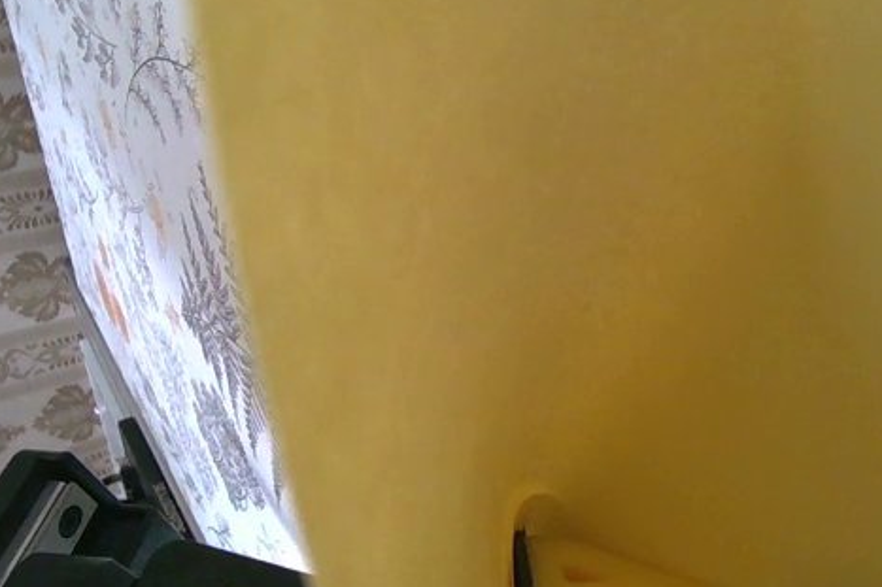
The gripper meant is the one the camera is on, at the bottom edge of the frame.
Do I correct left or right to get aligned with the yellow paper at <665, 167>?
Right
